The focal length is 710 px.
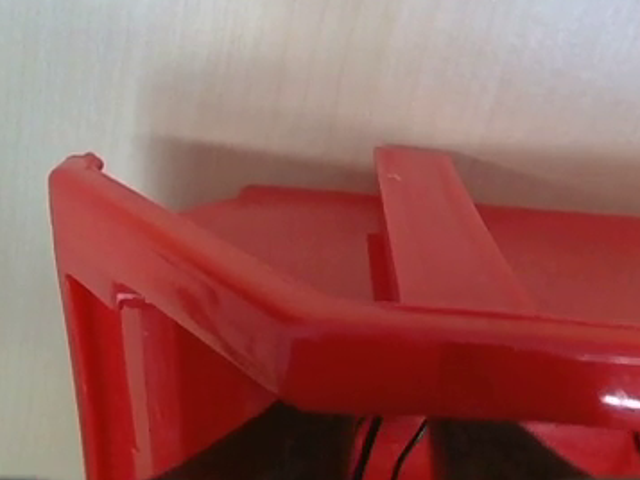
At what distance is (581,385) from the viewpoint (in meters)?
0.066

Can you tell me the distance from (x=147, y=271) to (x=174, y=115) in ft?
0.193

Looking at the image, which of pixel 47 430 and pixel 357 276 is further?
pixel 47 430

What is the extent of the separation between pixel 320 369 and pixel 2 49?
100 millimetres

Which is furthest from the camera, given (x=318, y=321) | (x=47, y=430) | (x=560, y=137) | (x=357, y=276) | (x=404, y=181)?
(x=47, y=430)

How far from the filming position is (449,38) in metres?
0.134

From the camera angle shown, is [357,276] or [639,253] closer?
[357,276]

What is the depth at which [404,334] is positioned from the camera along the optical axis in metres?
0.066

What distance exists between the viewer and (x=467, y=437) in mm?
89

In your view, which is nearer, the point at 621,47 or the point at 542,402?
the point at 542,402

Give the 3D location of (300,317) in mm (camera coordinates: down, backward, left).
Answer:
(7, -67, 2)

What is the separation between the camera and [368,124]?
0.140 meters

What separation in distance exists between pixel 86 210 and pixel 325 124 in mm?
54

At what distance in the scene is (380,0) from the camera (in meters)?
0.131

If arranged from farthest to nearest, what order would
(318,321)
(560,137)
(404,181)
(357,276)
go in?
(560,137) > (404,181) > (357,276) > (318,321)

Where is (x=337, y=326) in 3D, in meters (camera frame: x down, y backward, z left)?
(0.008, -0.066, -0.002)

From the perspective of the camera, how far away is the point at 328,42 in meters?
0.134

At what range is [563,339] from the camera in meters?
0.066

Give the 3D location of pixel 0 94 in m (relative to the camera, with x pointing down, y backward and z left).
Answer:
(-0.027, -0.139, 0.058)

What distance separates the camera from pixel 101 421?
0.121 metres

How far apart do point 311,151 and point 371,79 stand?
18 mm

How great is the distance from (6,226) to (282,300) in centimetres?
9.8

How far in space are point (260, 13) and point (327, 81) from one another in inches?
0.67
